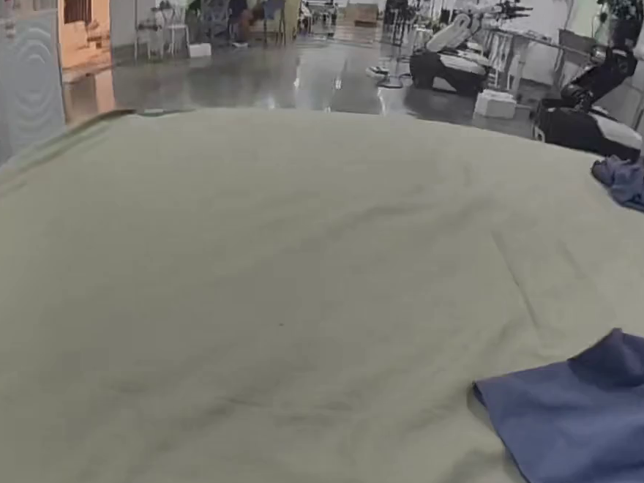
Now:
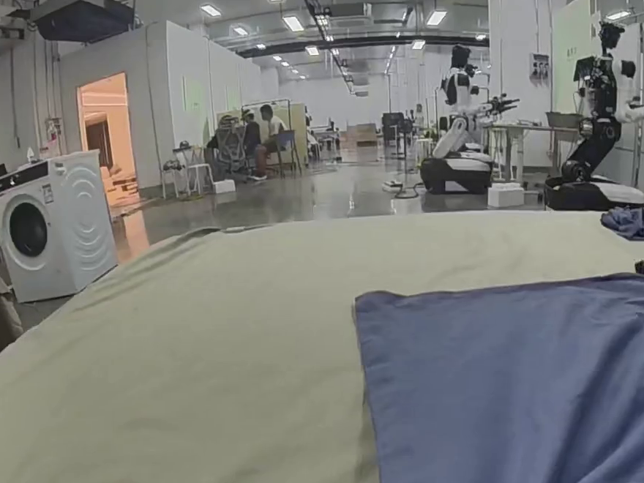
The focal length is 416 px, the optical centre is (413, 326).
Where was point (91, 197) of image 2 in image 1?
[42, 61]
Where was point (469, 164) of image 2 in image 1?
[464, 64]
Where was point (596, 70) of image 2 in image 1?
out of view
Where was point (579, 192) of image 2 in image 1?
[574, 120]
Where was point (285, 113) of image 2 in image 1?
out of view
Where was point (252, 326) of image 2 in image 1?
[88, 281]
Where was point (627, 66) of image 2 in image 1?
out of view
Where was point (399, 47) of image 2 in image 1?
out of view
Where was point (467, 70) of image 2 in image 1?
out of view
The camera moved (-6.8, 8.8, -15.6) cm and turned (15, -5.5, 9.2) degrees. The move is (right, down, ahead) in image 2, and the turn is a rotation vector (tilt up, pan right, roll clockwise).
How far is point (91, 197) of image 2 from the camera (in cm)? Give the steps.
Same point in image 1: (42, 61)
Lens distortion: too large to triangulate
Depth by eye ≈ 206.9 cm
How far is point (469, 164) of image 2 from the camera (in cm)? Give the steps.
Same point in image 1: (464, 64)
Lens distortion: too large to triangulate
Depth by eye ≈ 399.2 cm
